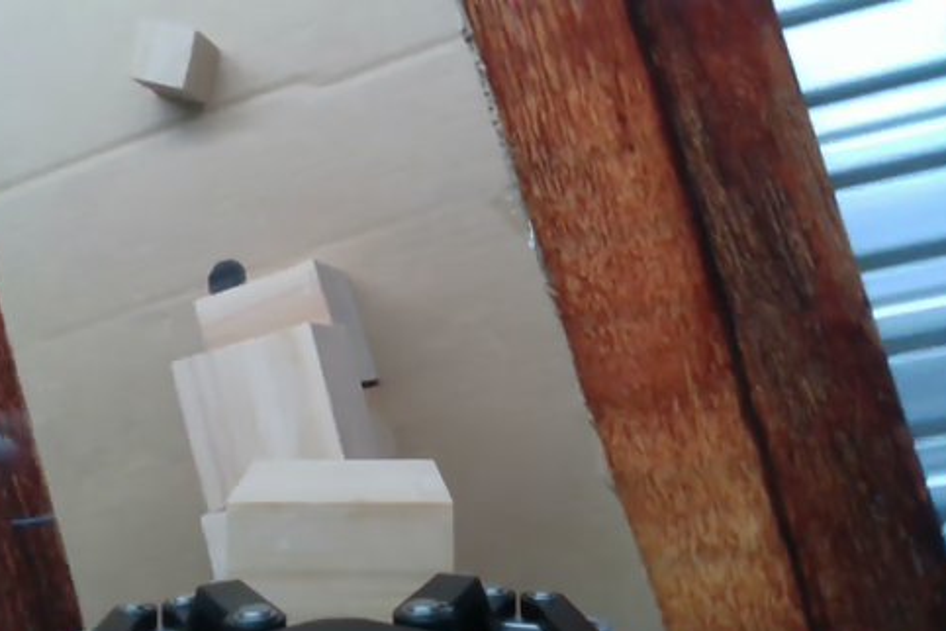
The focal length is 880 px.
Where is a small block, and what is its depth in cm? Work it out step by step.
Pixel: (177, 55)
Opposite edges: (136, 53), (216, 71)
Apparent size = √((216 - 136)² + (71 - 53)²) = 82 px
True size ≈ 4.1 cm
Distance from the camera = focal length × true size / apparent size = 880 × 4.1 / 82 = 44.0 cm
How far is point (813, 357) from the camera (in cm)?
40.8
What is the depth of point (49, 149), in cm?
48.9
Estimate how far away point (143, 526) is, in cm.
47.7
